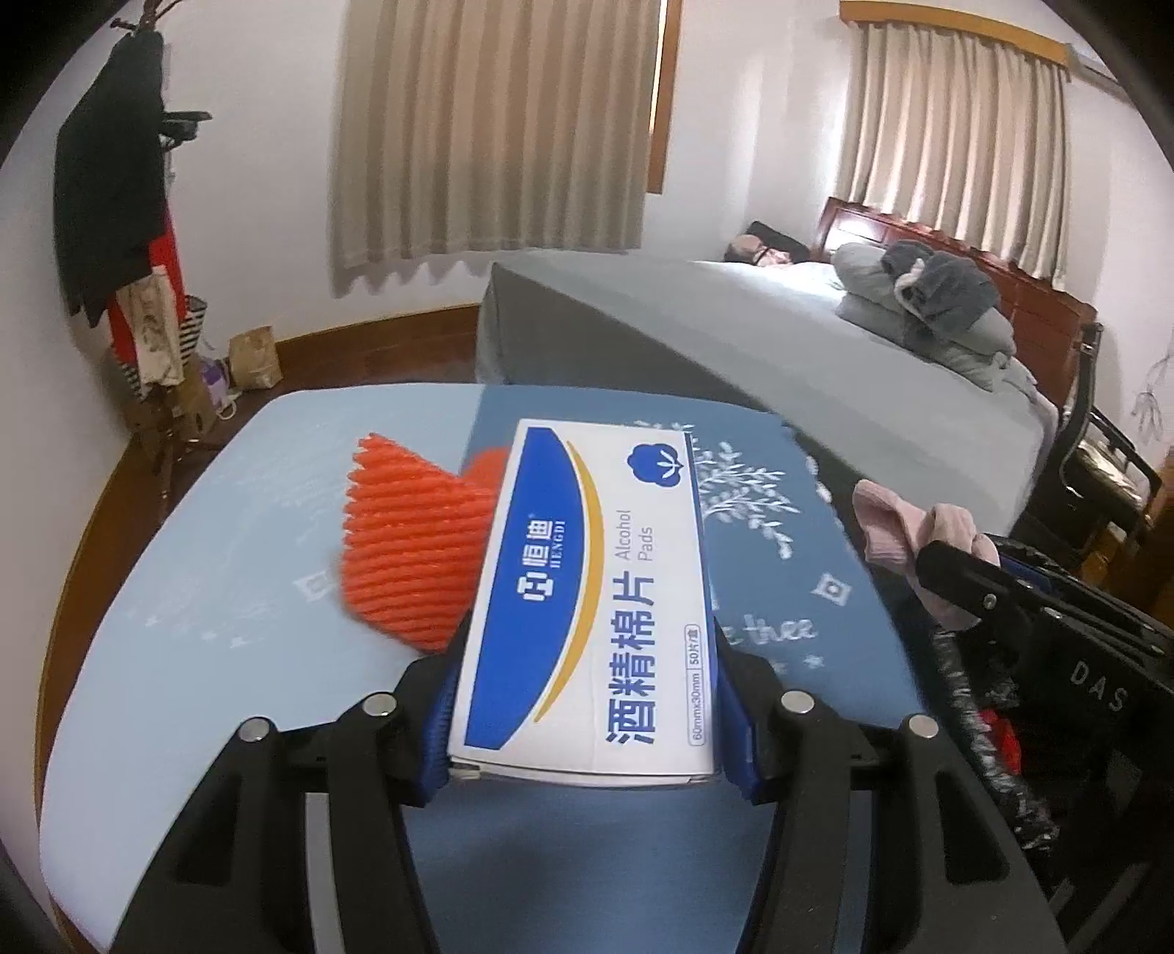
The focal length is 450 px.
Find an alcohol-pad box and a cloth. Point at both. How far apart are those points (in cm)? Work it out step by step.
Alcohol-pad box: pixel (588, 654), depth ≈ 9.2 cm
Cloth: pixel (899, 528), depth ≈ 16.2 cm
Gap across the image ≈ 13.8 cm
Depth gap = 16.2 − 9.2 = 7.0 cm
Distance = √(gap across the image² + depth gap²) = √(13.8² + 7.0²) = 15.5 cm
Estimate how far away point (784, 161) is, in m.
2.178
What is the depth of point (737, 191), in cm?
230.6
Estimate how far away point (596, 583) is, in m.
0.103
